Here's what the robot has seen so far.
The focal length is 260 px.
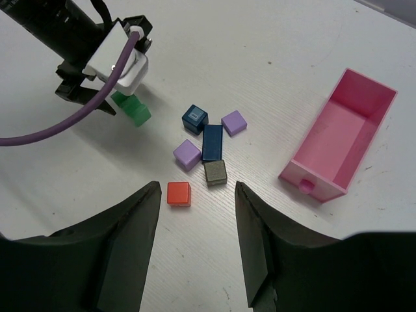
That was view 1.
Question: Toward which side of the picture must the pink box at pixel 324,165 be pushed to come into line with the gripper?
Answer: Left.

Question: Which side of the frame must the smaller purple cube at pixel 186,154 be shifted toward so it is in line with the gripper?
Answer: Right.

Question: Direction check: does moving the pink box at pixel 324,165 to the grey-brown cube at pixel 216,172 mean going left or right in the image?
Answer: Left.

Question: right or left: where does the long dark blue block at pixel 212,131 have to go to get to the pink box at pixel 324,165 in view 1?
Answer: Right.

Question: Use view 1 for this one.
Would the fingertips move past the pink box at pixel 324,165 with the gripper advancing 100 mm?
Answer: No.

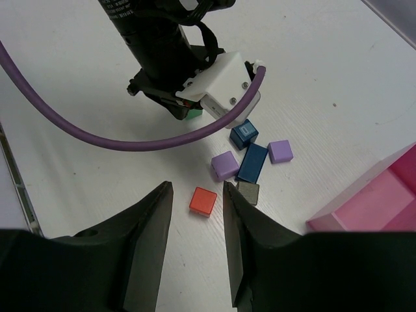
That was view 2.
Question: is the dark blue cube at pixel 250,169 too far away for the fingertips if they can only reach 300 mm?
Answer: No.

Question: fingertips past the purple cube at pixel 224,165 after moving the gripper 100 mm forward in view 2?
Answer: No.

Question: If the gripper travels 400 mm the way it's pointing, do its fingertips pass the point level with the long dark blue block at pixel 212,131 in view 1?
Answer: Yes.

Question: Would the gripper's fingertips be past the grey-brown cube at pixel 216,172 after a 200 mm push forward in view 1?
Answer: Yes.

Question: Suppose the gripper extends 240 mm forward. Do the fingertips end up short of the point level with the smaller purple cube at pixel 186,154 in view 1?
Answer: No.

